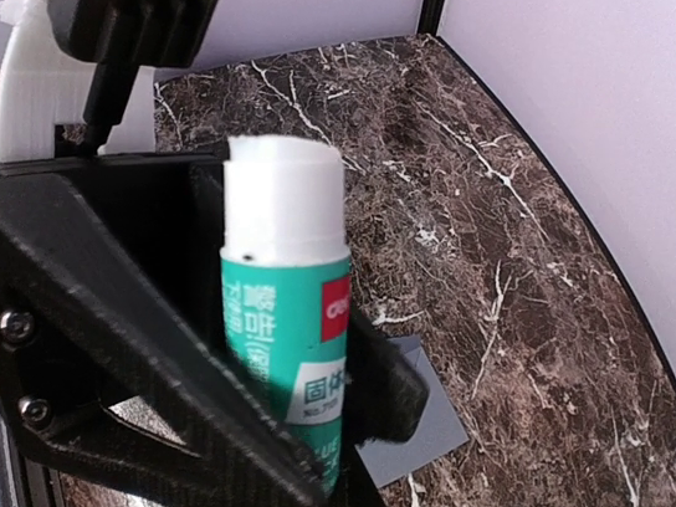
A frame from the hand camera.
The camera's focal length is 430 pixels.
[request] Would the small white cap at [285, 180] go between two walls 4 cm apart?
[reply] Yes.
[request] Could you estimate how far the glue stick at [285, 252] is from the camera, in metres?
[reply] ~0.060 m.
